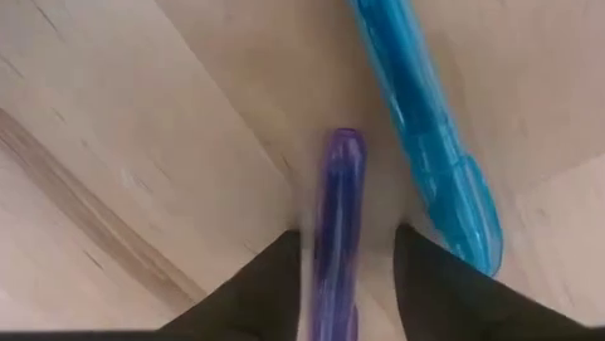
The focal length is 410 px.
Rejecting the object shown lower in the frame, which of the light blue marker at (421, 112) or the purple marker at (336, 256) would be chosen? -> the light blue marker
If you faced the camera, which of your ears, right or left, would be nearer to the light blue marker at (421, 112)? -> left
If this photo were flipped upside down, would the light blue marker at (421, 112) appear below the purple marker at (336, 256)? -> yes
